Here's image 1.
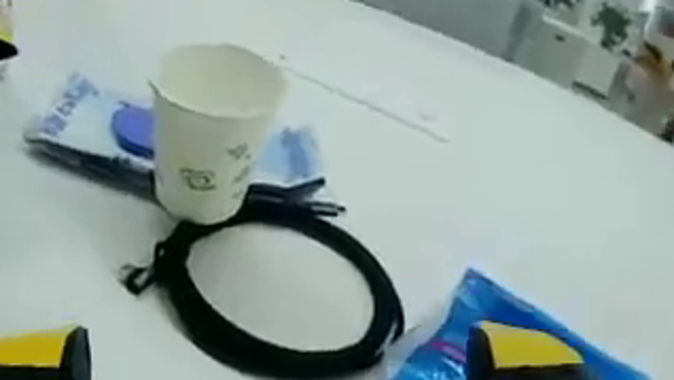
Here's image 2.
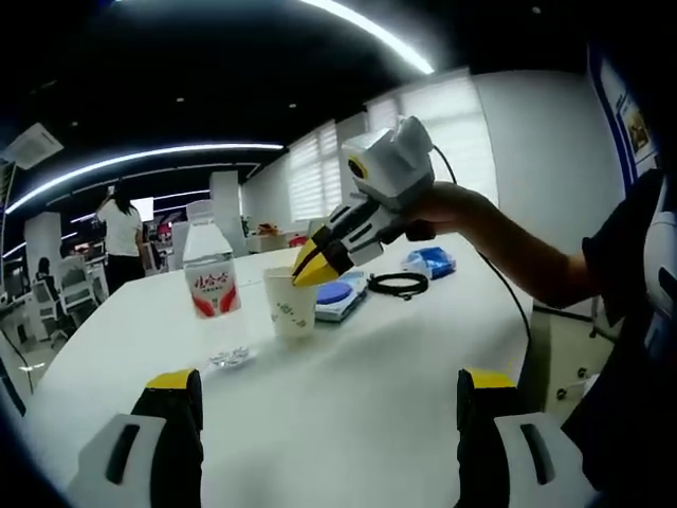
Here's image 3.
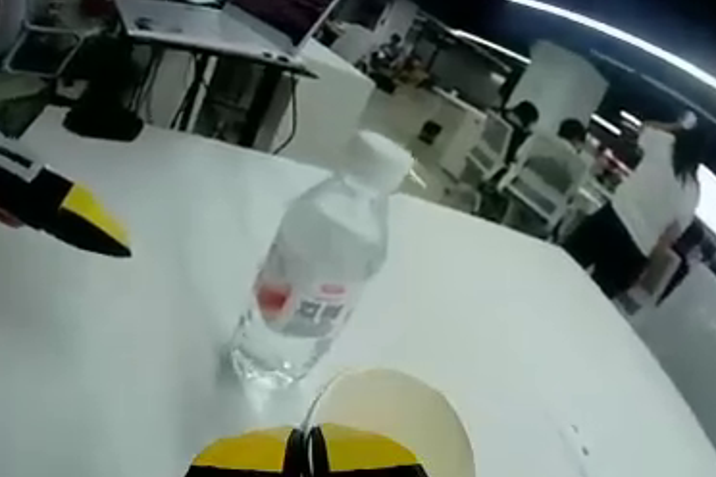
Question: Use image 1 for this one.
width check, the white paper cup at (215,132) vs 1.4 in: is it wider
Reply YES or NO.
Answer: YES

